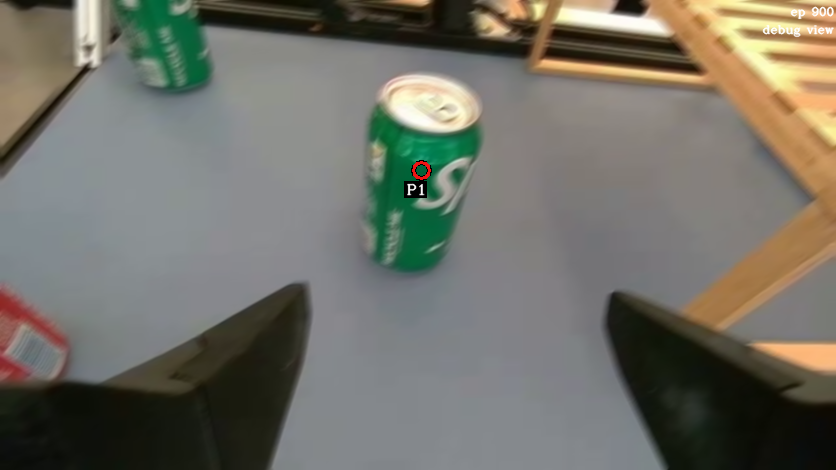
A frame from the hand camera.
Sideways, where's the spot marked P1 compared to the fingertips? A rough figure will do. left: 1cm
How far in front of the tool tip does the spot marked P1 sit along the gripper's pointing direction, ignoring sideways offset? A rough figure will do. around 13cm
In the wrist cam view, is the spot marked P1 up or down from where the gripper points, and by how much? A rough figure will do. up: 1cm
